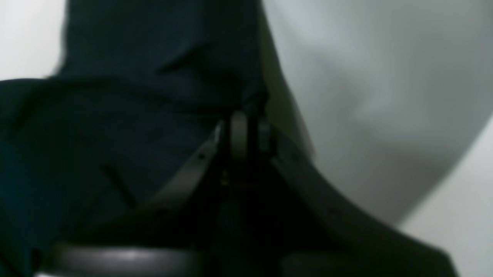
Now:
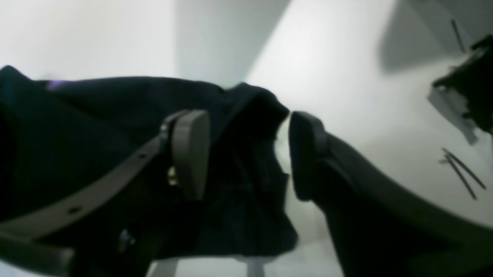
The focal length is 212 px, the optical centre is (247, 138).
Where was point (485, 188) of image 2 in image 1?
out of view
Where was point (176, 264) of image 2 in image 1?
out of view
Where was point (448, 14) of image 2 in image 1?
out of view
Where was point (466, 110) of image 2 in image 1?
out of view
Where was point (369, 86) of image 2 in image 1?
out of view
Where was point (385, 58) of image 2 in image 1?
out of view
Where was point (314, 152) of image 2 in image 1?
on the gripper
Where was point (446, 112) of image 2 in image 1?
out of view
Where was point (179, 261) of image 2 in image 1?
out of view
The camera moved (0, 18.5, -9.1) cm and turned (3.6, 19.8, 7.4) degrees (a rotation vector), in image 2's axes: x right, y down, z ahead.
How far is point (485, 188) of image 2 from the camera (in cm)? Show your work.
In image 1: out of view, so can't triangulate
Depth by eye ≈ 21.0 cm
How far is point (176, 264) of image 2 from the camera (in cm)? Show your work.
In image 1: out of view, so can't triangulate
Depth by eye ≈ 19.5 cm
